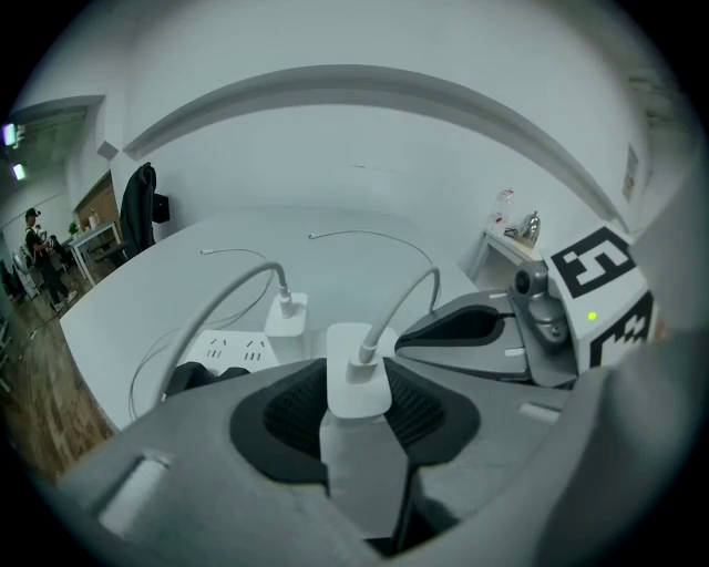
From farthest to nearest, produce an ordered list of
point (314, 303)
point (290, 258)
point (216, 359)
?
point (290, 258) → point (314, 303) → point (216, 359)

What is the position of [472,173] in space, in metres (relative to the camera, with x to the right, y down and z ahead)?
(0.702, -0.634, 0.764)

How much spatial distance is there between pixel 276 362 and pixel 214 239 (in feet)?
1.709

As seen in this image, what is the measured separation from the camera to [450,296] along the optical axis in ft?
0.982

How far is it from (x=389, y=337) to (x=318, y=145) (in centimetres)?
105.8

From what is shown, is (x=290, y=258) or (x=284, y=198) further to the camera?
(x=284, y=198)

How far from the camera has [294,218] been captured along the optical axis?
64.6cm

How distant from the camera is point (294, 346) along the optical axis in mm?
111

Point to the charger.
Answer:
[355, 371]

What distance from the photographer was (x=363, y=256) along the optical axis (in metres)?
0.408

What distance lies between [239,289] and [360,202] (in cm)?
88.2

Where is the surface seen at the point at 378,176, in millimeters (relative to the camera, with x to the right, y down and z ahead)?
(141, -593, 859)

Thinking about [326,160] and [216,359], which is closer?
[216,359]

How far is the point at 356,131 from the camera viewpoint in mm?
730

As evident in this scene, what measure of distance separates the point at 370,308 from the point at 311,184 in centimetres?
94.9

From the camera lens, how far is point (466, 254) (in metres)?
1.048

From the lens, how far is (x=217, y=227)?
53.4 centimetres

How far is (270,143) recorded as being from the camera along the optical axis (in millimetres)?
782
